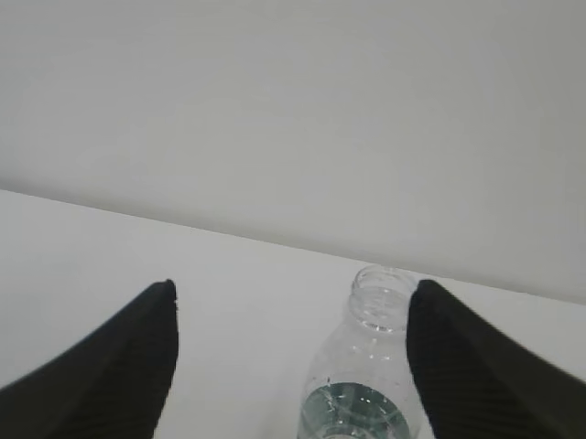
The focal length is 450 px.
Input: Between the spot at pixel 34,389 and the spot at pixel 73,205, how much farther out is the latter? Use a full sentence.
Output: Seen from the camera, the spot at pixel 73,205 lies further off than the spot at pixel 34,389 by about 49.5 cm.
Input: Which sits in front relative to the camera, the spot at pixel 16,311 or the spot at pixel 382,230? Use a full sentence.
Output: Measured from the camera, the closer of the spot at pixel 16,311 and the spot at pixel 382,230 is the spot at pixel 16,311.
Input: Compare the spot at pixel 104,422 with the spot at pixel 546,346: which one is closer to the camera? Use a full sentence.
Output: From the camera's viewpoint, the closer of the spot at pixel 104,422 and the spot at pixel 546,346 is the spot at pixel 104,422.
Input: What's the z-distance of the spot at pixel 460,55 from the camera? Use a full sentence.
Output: From the lens, the spot at pixel 460,55 is about 38.4 cm away.
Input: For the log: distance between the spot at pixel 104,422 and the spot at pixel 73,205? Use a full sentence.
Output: Measured in 3D, the distance from the spot at pixel 104,422 to the spot at pixel 73,205 is 54.8 cm.
